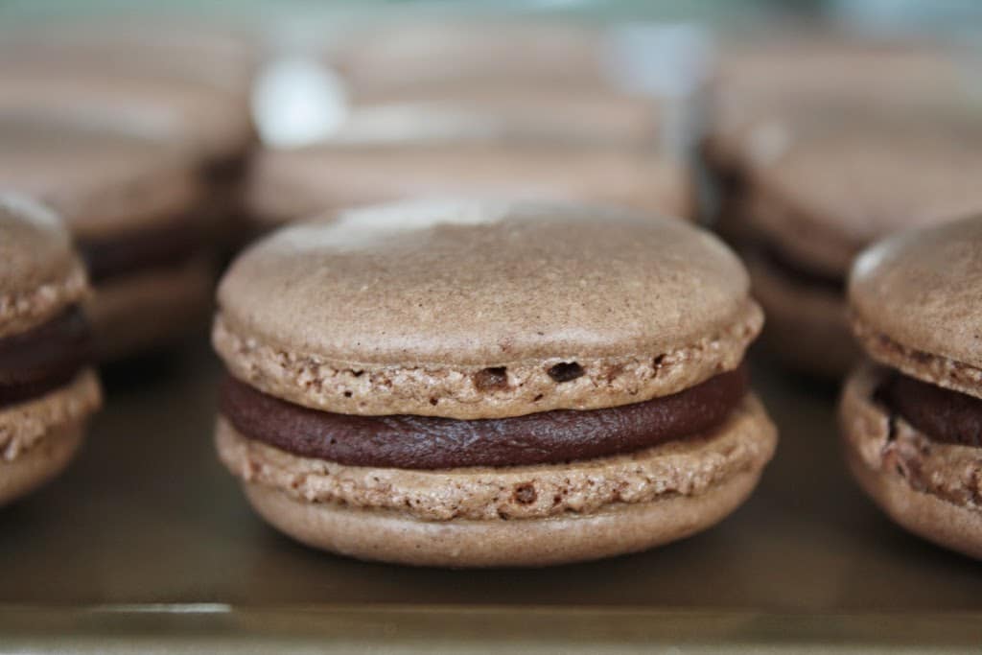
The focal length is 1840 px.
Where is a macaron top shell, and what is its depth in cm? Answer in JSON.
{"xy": [486, 306], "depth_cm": 14.8}
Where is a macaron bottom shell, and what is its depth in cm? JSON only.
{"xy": [496, 515], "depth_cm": 14.9}
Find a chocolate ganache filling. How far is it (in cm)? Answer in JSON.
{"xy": [479, 433], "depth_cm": 14.9}
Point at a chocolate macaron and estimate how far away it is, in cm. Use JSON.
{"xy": [488, 381], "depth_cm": 14.8}
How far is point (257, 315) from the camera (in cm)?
15.6
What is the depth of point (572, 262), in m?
0.15
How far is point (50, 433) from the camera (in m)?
0.16
